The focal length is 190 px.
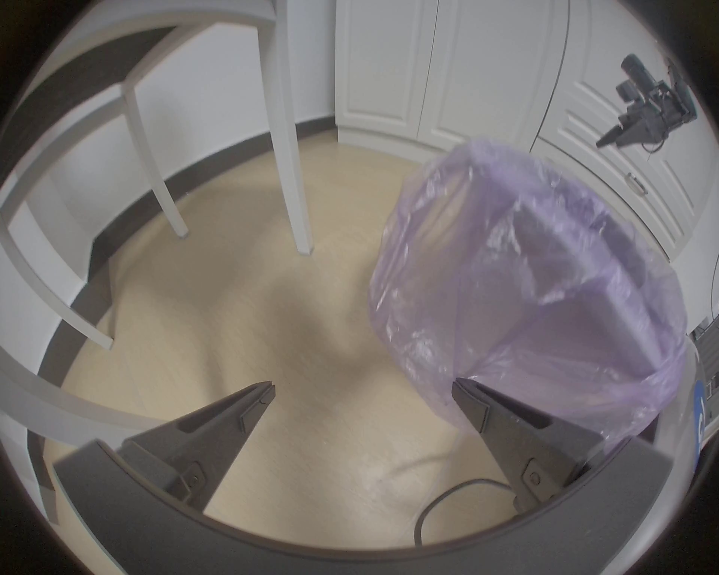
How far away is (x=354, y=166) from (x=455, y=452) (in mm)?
791

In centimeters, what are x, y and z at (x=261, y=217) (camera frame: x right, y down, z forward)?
(-24.0, -17.5, 43.2)

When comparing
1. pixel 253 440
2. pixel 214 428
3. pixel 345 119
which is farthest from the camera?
pixel 345 119

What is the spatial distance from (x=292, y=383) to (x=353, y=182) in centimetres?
54.8

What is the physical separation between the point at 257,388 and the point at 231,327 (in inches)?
9.66

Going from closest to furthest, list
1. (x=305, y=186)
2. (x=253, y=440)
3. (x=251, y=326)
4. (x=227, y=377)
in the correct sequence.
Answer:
1. (x=253, y=440)
2. (x=227, y=377)
3. (x=251, y=326)
4. (x=305, y=186)

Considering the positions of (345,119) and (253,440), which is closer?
(253,440)

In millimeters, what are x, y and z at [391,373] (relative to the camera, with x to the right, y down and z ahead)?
(44, 116, 251)

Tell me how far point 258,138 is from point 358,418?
1012 millimetres

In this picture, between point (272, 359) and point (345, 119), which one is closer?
point (272, 359)

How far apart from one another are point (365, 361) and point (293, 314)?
13.2cm

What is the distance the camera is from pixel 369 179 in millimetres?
563

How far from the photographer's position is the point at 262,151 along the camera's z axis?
69.8 cm

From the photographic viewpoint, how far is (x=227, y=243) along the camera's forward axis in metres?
0.378

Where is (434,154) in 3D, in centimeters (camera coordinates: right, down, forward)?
(29.6, -52.9, 63.8)

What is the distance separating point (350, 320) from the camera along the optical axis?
0.964 feet

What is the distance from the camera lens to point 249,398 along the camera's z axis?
0.072 m

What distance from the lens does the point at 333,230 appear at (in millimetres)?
410

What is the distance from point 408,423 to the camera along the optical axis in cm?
21.3

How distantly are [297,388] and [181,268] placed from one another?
0.371 metres

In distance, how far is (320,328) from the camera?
284mm

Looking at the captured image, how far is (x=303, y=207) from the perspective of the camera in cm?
28.8

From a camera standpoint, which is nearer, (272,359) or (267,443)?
(267,443)
